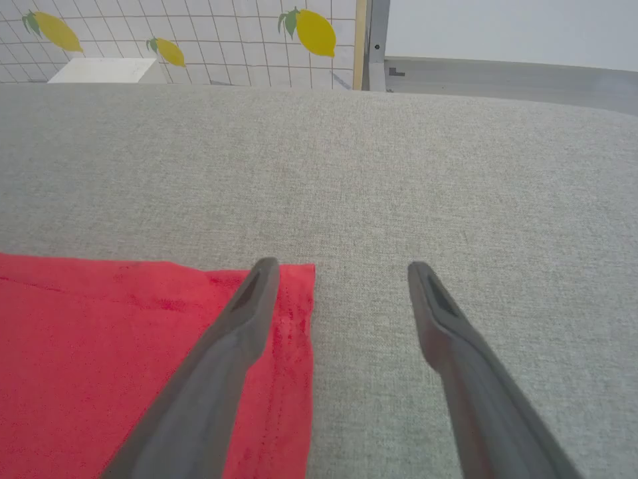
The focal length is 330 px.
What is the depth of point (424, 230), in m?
0.18
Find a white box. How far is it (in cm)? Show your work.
Location: (104, 70)
Opposite edges: (60, 70), (161, 70)
Size in the image = 161 - 60 = 101 px
Real size ≈ 23.9 cm
Distance from the camera = focal length × real size / size in the image = 330 × 23.9 / 101 = 78.1 cm
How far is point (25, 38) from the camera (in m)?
0.72
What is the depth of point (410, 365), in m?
0.14
